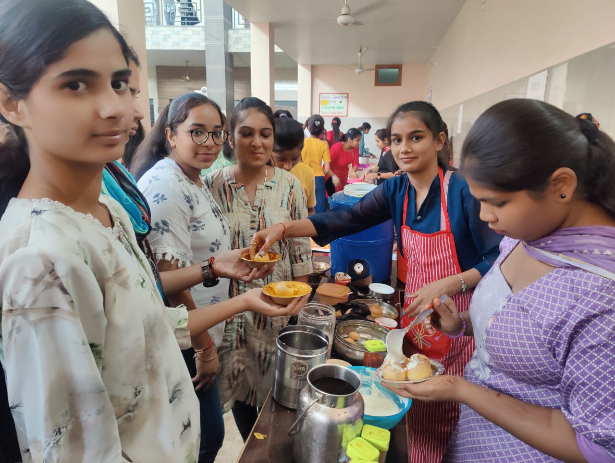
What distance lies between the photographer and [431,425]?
61.6 inches

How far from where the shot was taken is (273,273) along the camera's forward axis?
185cm

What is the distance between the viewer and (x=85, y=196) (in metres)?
0.73

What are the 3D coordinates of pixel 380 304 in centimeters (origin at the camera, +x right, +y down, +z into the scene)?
(38, 37, 179)

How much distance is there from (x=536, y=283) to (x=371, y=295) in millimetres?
1111

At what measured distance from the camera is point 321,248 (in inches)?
126

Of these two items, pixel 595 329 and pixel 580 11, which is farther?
pixel 580 11

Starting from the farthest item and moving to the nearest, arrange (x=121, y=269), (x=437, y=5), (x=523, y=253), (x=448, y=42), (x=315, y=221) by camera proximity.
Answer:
(x=448, y=42), (x=437, y=5), (x=315, y=221), (x=523, y=253), (x=121, y=269)

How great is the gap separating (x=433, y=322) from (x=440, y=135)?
89 cm

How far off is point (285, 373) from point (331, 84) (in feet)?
34.5

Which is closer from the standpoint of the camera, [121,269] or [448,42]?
[121,269]

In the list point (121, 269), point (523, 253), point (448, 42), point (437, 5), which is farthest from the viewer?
point (448, 42)

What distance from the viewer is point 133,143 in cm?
186

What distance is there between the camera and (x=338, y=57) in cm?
912

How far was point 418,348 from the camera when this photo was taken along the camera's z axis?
1623mm

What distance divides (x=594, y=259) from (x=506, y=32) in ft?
11.2

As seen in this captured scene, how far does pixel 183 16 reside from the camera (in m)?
9.34

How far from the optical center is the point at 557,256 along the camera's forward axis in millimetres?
873

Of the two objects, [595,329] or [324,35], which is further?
[324,35]

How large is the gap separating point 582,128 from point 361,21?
635 centimetres

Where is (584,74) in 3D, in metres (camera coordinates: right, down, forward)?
(1.60, -0.91, 2.01)

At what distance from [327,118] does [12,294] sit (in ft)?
35.4

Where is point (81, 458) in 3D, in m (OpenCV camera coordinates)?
(-0.39, 0.39, 0.60)
